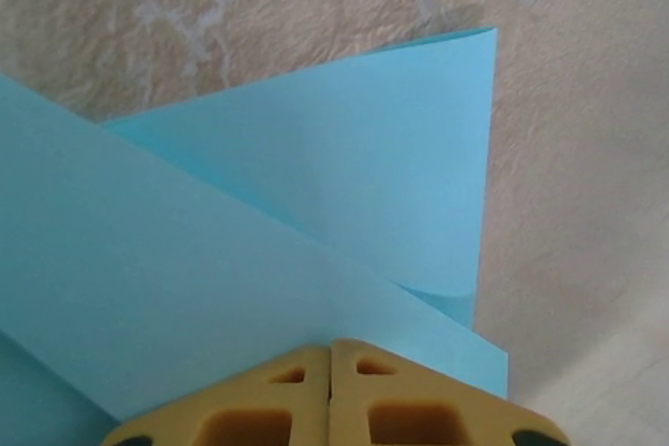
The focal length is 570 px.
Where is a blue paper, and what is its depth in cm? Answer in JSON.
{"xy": [143, 282], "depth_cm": 6.5}
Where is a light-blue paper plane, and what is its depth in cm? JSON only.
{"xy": [159, 250], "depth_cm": 6.6}
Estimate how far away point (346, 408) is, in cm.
6.9
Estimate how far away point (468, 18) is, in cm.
9.1
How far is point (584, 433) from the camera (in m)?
0.196
